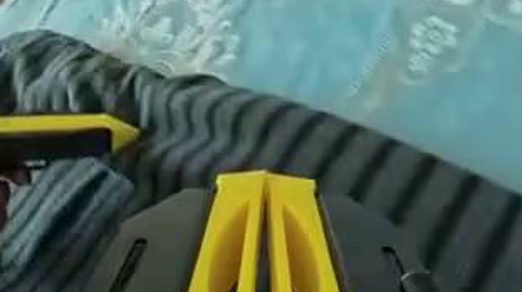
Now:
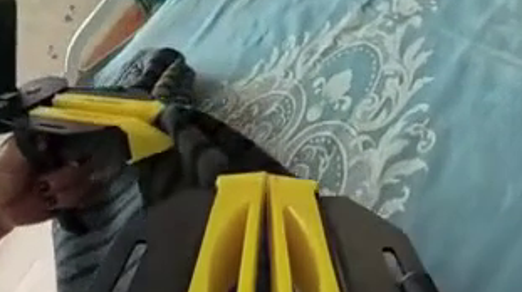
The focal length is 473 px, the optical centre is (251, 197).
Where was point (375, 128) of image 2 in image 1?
[193, 46]
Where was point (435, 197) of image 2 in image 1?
[243, 71]
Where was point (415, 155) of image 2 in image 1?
[225, 52]
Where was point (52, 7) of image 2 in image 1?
out of view
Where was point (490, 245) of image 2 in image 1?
[286, 84]
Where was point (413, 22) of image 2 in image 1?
out of view
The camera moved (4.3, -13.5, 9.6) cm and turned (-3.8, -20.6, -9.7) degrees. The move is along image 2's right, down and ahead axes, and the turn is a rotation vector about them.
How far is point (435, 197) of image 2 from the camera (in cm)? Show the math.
In image 1: (243, 71)
Lens distortion: too large to triangulate
Estimated depth ≈ 30.9 cm
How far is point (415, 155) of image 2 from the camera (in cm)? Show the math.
In image 1: (225, 52)
Lens distortion: too large to triangulate
Estimated depth ≈ 33.7 cm
